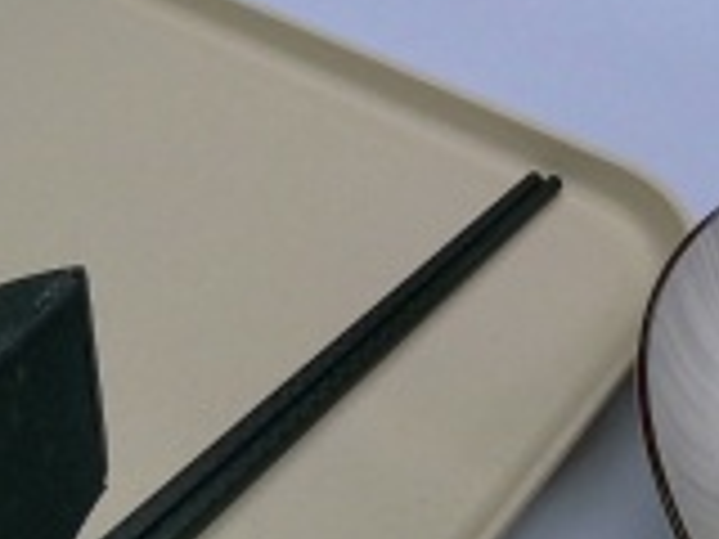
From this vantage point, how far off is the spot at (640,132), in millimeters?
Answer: 278 mm
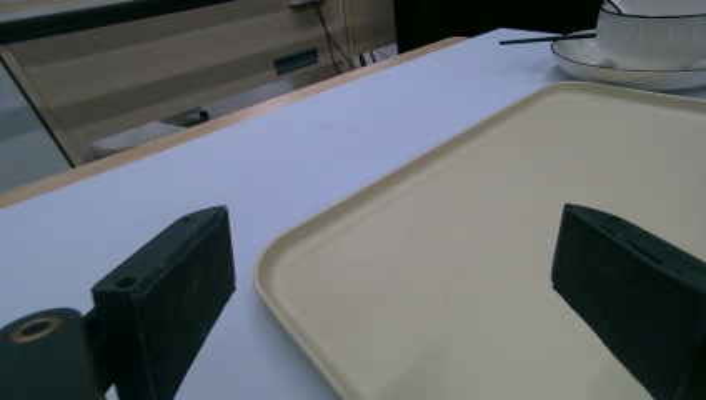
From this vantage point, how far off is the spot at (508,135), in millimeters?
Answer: 316 mm
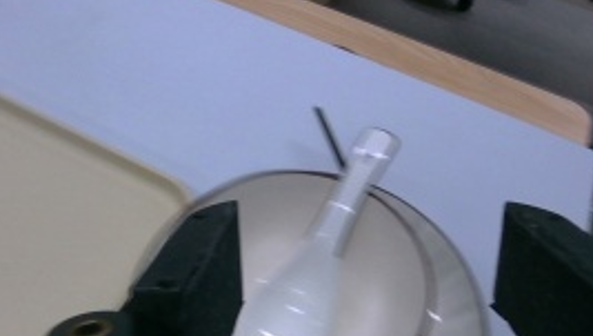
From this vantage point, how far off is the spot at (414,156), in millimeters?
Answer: 360 mm
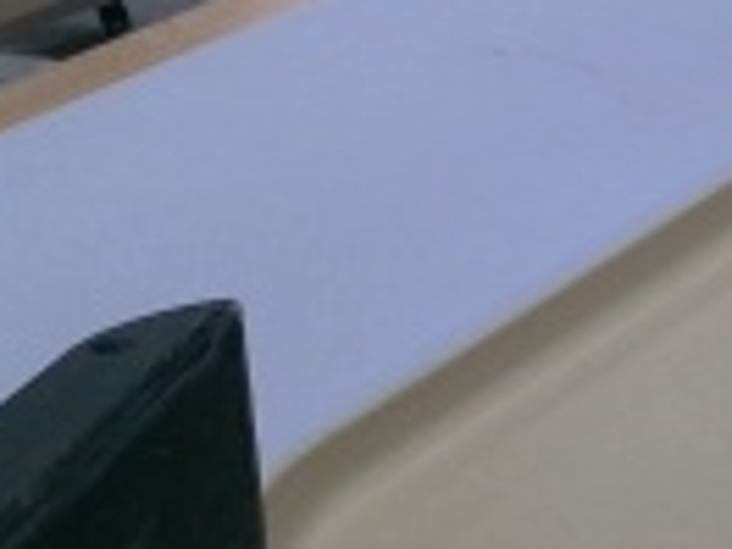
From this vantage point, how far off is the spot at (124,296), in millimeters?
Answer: 314 mm
